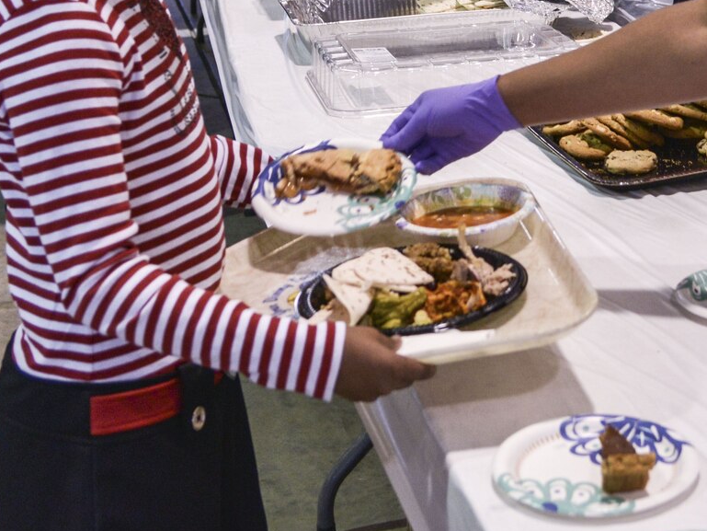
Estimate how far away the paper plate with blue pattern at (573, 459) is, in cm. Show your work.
Endpoints: (492, 472), (698, 470)
Physical span ~ 15.1 cm
Span in pixels = sqrt((698 - 492)**2 + (472 - 470)**2) = 206 px
Focal length ~ 1420 px
Distance from the camera = focal length * physical span / span in pixels = 1420 * 15.1 / 206 = 104.1 cm
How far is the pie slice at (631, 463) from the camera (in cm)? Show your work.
Endpoints: (615, 426), (615, 494)
Physical span ~ 4.8 cm
Span in pixels = 494 - 426 = 68 px
Distance from the camera = focal length * physical span / span in pixels = 1420 * 4.8 / 68 = 100.2 cm
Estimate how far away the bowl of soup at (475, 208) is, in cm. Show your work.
Endpoints: (404, 207), (530, 213)
Physical span ~ 12.9 cm
Span in pixels = sqrt((530 - 404)**2 + (213 - 207)**2) = 126 px
Distance from the camera = focal length * physical span / span in pixels = 1420 * 12.9 / 126 = 145.4 cm
